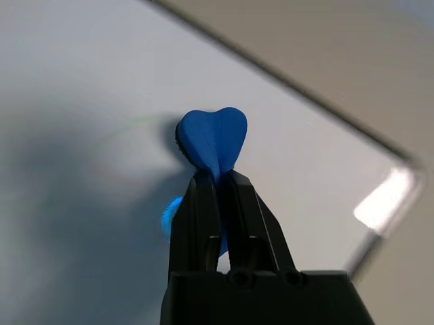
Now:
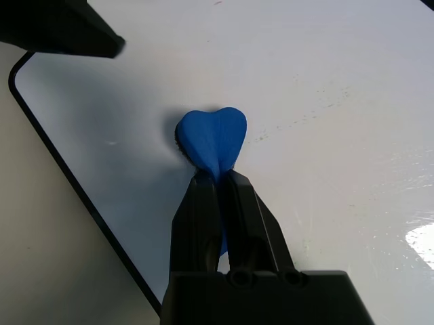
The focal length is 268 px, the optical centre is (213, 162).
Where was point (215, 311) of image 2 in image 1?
on the gripper
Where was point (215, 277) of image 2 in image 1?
on the gripper
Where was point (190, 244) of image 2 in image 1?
on the gripper
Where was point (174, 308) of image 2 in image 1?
on the gripper
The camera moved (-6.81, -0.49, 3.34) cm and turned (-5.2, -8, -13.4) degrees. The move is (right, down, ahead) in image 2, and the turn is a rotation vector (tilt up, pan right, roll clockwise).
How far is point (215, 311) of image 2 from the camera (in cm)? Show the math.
Match in image 1: it moves with the camera, so can't triangulate
Estimated depth: about 6.1 cm
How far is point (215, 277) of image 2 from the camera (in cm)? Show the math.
Match in image 1: it moves with the camera, so can't triangulate
Estimated depth: about 6.8 cm
